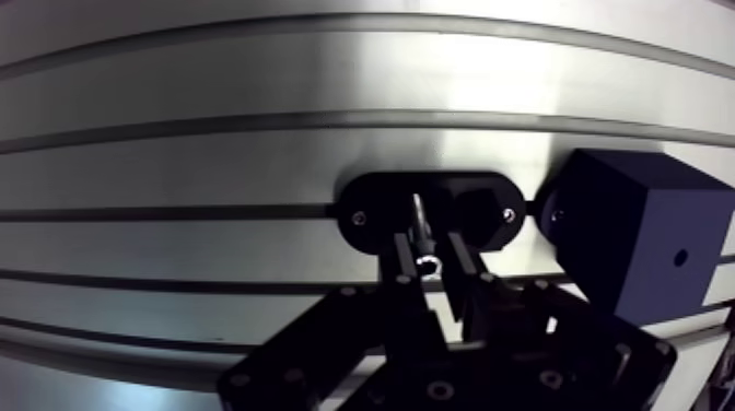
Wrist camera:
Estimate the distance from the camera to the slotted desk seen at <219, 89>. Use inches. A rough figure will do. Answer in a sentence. The estimated depth of the slotted desk seen at <219, 89> from the camera is 8 in.
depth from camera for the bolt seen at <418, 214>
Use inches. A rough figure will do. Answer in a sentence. The bolt seen at <418, 214> appears at a camera distance of 8 in.
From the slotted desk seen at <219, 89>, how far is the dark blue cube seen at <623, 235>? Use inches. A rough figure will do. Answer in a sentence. Measured in 3D, the distance from the slotted desk seen at <219, 89> to the dark blue cube seen at <623, 235> is 8 in.
